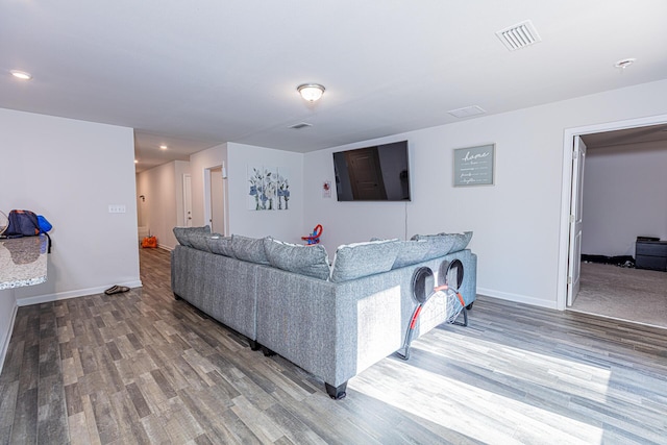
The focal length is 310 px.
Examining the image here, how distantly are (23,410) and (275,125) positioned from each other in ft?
11.7

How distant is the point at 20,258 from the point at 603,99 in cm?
489

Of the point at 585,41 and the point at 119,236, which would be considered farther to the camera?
the point at 119,236

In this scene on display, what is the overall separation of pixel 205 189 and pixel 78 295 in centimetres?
272

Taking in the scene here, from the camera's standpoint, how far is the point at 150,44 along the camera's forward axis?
208cm

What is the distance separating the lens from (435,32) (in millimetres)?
1979

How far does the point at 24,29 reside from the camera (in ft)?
6.26

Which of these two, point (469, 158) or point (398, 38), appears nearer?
point (398, 38)

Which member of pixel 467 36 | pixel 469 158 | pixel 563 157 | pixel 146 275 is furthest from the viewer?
pixel 146 275

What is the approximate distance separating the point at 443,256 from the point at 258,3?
241 cm

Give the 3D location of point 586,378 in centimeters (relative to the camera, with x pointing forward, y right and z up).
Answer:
(208, 170, -105)

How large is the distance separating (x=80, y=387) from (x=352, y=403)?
174 centimetres

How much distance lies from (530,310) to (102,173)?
552cm

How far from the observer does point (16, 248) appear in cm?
230

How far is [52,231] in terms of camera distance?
3.77 metres

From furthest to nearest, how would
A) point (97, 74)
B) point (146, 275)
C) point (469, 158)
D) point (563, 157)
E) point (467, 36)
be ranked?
point (146, 275) > point (469, 158) > point (563, 157) > point (97, 74) > point (467, 36)

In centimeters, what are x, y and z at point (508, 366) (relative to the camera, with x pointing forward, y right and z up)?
(225, 127, -104)

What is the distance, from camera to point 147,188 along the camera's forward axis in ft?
29.6

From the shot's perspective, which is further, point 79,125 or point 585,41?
point 79,125

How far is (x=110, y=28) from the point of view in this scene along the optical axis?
1.91 metres

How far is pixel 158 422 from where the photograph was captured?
167 centimetres

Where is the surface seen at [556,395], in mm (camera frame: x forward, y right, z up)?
(1912, 1373, -1068)

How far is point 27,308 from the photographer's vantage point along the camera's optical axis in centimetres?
348
